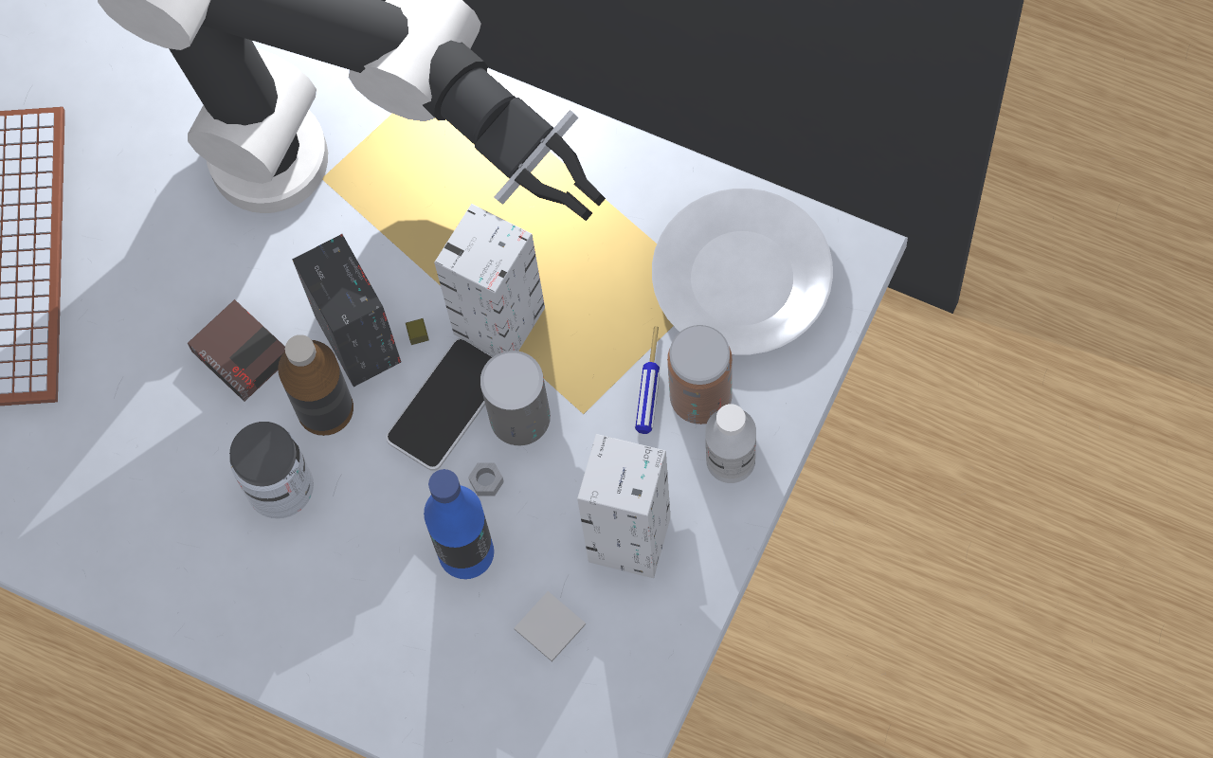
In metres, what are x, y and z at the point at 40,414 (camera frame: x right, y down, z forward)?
(-0.621, 0.039, 2.816)

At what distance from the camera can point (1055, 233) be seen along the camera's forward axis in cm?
376.1

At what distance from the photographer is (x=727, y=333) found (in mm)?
2803

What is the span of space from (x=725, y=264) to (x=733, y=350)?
4.36 inches

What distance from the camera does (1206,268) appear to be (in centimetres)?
373.0

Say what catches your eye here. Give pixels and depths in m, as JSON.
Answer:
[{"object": "jar", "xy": [271, 470], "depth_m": 2.653}, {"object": "box", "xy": [624, 505], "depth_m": 2.519}]

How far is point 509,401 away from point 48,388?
0.530 m

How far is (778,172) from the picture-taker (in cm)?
355.8

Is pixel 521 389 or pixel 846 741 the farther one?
pixel 846 741

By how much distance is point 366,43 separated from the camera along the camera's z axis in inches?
103.73

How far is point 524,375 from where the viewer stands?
2.675m

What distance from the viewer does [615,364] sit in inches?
110.48

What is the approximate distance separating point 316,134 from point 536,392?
441 millimetres

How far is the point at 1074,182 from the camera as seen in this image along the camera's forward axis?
12.430 ft

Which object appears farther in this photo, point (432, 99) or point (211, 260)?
point (211, 260)

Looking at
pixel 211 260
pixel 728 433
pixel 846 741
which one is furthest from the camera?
pixel 846 741

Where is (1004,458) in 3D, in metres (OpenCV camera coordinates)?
(0.564, 0.112, 3.641)

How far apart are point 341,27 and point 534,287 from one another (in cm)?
35.0
